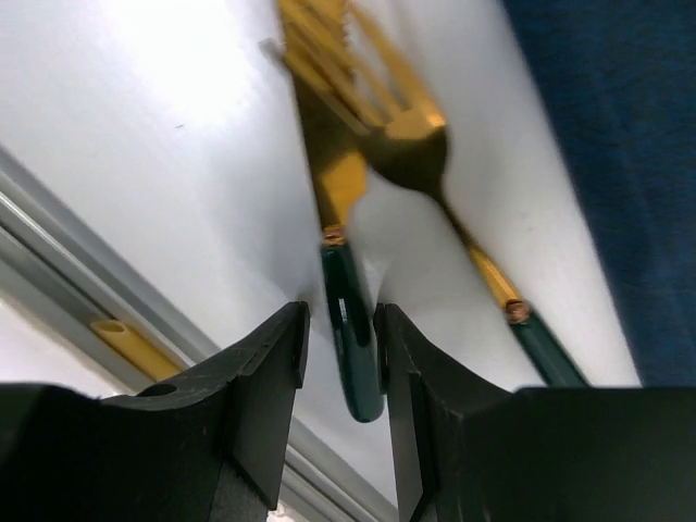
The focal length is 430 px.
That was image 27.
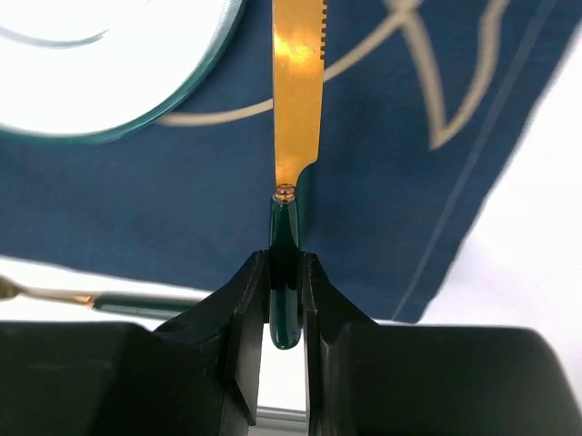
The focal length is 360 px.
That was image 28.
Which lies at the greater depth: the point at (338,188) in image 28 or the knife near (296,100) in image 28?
the point at (338,188) in image 28

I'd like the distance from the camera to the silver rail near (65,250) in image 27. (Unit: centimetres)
14.5 centimetres

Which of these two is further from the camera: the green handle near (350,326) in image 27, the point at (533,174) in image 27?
the green handle near (350,326) in image 27

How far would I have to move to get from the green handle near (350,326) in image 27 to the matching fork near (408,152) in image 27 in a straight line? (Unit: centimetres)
6.1 centimetres

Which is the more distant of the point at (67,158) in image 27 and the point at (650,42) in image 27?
the point at (67,158) in image 27

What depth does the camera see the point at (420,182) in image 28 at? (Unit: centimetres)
18.3 centimetres

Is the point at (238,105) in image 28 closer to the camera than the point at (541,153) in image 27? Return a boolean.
false

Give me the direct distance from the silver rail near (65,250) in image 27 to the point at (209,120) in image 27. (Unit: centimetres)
7.6 centimetres

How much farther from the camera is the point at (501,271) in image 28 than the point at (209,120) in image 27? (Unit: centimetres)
10.3 centimetres

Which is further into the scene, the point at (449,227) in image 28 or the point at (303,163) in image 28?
the point at (449,227) in image 28

